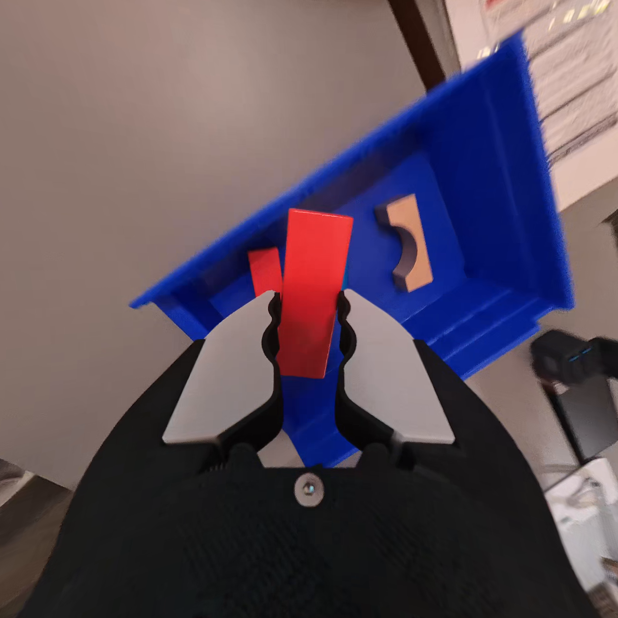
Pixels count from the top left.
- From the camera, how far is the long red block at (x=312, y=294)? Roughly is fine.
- Roughly 131 millimetres from the viewpoint.
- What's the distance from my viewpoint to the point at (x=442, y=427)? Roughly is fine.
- That's 65 millimetres.
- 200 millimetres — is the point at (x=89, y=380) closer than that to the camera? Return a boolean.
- false
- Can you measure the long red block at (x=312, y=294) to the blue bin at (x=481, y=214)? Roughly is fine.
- Best guess: 213 millimetres.
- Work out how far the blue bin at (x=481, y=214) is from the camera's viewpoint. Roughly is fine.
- About 244 millimetres.
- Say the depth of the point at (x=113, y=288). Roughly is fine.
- About 247 millimetres.
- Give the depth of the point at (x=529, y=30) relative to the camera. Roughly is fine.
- Its depth is about 237 millimetres.
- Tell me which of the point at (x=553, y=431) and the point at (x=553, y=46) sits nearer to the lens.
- Going with the point at (x=553, y=46).
